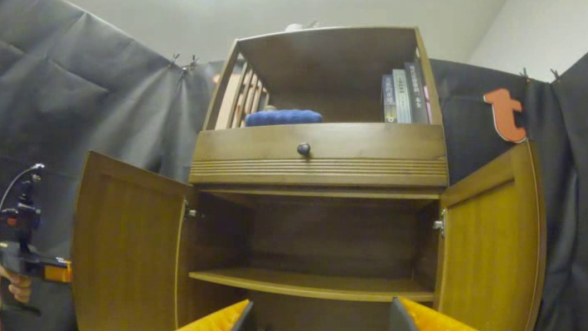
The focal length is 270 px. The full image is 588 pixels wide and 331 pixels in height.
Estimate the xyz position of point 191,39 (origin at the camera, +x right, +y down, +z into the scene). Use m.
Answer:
(-1.095, -1.516, 2.353)

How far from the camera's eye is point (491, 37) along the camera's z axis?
174.6 centimetres

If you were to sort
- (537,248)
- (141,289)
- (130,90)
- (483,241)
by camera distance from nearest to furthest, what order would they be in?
(537,248), (483,241), (141,289), (130,90)

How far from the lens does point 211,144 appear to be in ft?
1.910

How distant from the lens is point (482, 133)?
81.7 cm

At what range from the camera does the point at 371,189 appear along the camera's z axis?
461 millimetres

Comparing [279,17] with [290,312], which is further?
[279,17]

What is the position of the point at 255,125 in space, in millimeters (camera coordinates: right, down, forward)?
(-90, -104, 600)

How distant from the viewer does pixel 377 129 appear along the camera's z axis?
500 millimetres

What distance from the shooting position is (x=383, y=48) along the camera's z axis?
73.8 centimetres

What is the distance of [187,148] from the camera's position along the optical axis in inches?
39.11

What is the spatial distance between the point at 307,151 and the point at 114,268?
41.7 cm

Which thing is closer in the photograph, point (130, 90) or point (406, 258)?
point (406, 258)

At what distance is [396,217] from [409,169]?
377mm

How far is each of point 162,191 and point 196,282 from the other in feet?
0.821

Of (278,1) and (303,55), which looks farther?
(278,1)

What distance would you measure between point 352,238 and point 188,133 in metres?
0.785

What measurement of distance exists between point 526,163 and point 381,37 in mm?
693

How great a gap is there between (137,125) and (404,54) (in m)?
0.956

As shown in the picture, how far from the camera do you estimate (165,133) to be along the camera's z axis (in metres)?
0.983

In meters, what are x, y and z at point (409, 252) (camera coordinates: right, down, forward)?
(0.353, 0.299, 0.717)

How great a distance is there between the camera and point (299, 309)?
728 mm

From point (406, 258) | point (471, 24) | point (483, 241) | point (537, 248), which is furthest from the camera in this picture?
point (471, 24)
